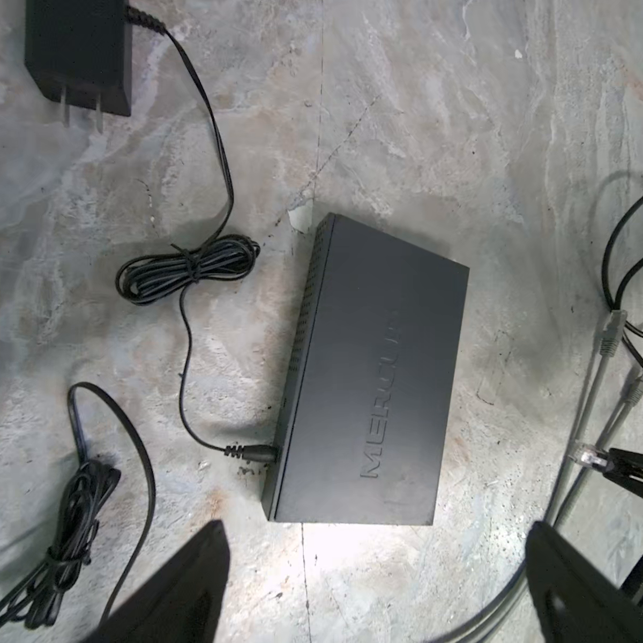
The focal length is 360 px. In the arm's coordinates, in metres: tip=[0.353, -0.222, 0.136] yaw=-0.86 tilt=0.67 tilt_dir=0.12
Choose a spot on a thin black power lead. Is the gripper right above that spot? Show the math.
Thin black power lead: pixel (253, 451)
Going straight down, the gripper lands at: (291, 450)
Gap right in the picture ≈ -0.018 m
Gap up in the picture ≈ -0.002 m
Picture right, in the arm's axes = (cos(yaw), sin(yaw)) = (cos(-0.86), sin(-0.86)) = (0.652, -0.758)
Picture up, in the arm's axes = (-sin(yaw), cos(yaw)) = (0.758, 0.652)
Move = gap right × picture right + gap up × picture up = -0.018 × (0.652, -0.758) + (-0.002) × (0.758, 0.652) = (-0.013, 0.012) m
New position = tip + move = (0.353, -0.222) + (-0.013, 0.012) = (0.340, -0.210) m
Length of the move = √((-0.013)² + 0.012²) = 0.018 m
Lined up (within 0.02 m)? 0.018 < 0.02, so yes
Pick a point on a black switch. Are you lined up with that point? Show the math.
Black switch: pixel (371, 378)
Going straight down, the gripper lands at: (291, 450)
Gap right in the picture ≈ 0.046 m
Gap up in the picture ≈ 0.033 m
Picture right, in the arm's axes = (cos(yaw), sin(yaw)) = (cos(-0.86), sin(-0.86)) = (0.652, -0.758)
Picture up, in the arm's axes = (-sin(yaw), cos(yaw)) = (0.758, 0.652)
Move = gap right × picture right + gap up × picture up = 0.046 × (0.652, -0.758) + 0.033 × (0.758, 0.652) = (0.055, -0.013) m
New position = tip + move = (0.353, -0.222) + (0.055, -0.013) = (0.408, -0.235) m
Length of the move = √(0.055² + (-0.013)²) = 0.057 m
Lined up (within 0.02 m)? 0.057 ≥ 0.02, so no
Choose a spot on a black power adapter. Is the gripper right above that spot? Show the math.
Black power adapter: pixel (79, 52)
Going straight down, the gripper lands at: (291, 450)
Gap right in the picture ≈ -0.096 m
Gap up in the picture ≈ 0.169 m
Picture right, in the arm's axes = (cos(yaw), sin(yaw)) = (cos(-0.86), sin(-0.86)) = (0.652, -0.758)
Picture up, in the arm's axes = (-sin(yaw), cos(yaw)) = (0.758, 0.652)
Move = gap right × picture right + gap up × picture up = -0.096 × (0.652, -0.758) + 0.169 × (0.758, 0.652) = (0.066, 0.183) m
New position = tip + move = (0.353, -0.222) + (0.066, 0.183) = (0.419, -0.039) m
Length of the move = √(0.066² + 0.183²) = 0.195 m
Lined up (within 0.02 m)? 0.195 ≥ 0.02, so no
